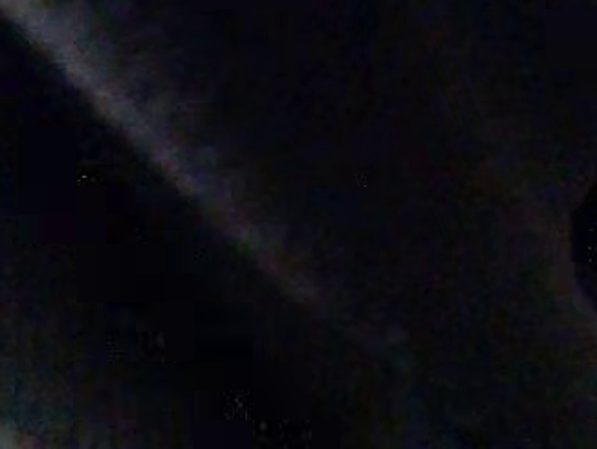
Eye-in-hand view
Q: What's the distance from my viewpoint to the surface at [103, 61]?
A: 1.9 inches
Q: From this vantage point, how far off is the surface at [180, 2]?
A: 1.8 inches
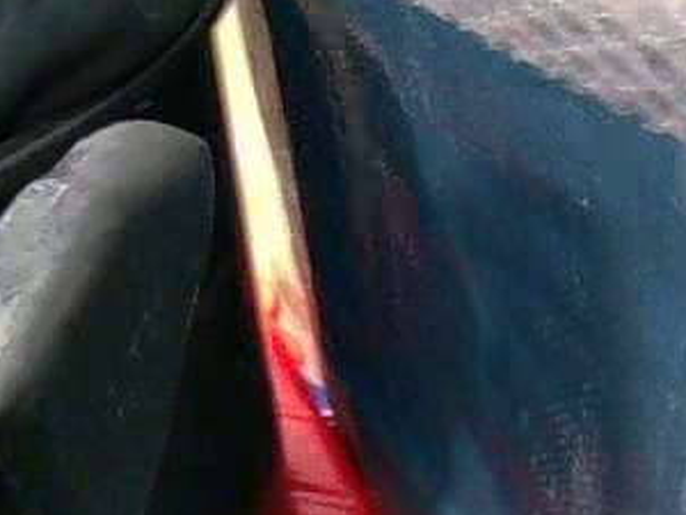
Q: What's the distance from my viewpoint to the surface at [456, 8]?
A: 7.4 inches
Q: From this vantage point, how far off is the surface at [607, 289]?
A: 8.0 inches
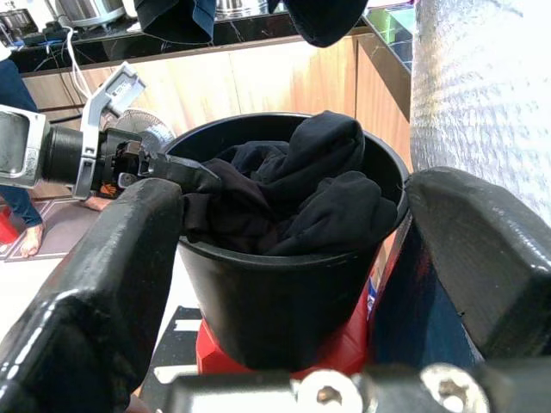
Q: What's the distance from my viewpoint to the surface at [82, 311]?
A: 2.2 inches
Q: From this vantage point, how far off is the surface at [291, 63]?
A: 54.2 inches
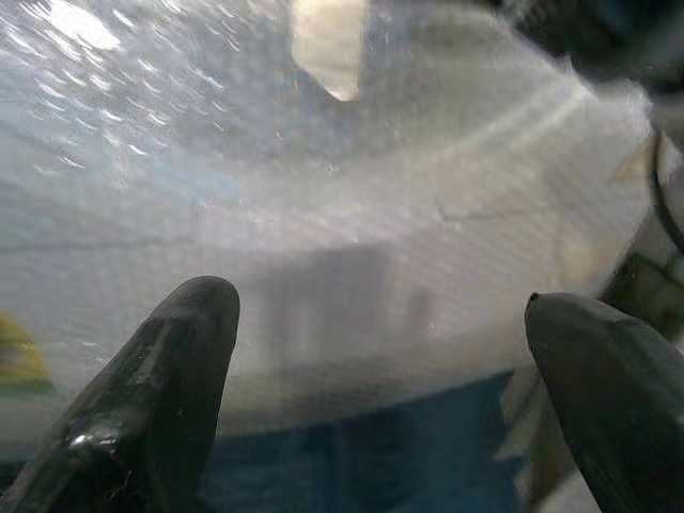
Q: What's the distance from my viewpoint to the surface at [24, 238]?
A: 7.5 inches
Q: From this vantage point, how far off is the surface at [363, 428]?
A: 14.0 inches
